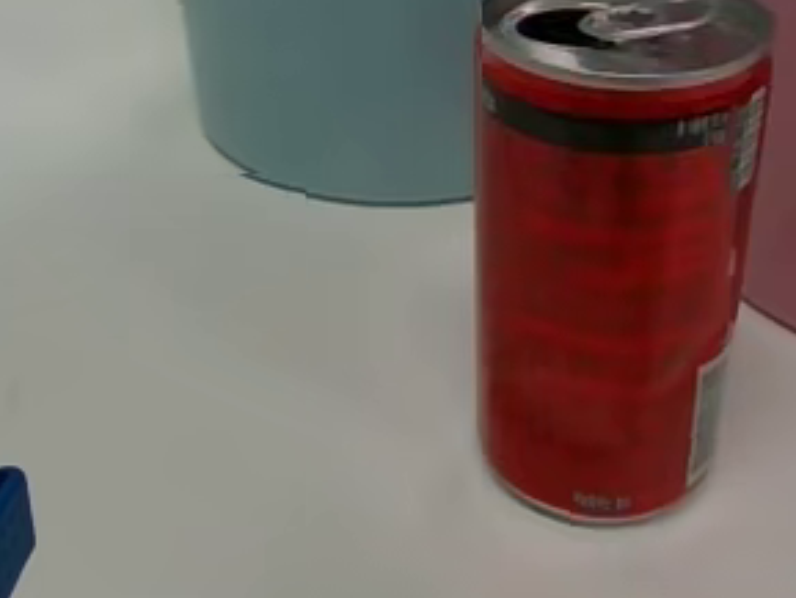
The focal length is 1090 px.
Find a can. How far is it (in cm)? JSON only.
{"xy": [618, 147], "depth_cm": 17.2}
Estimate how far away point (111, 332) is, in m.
0.280
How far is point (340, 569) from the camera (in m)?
0.214
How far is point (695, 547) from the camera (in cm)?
21.6
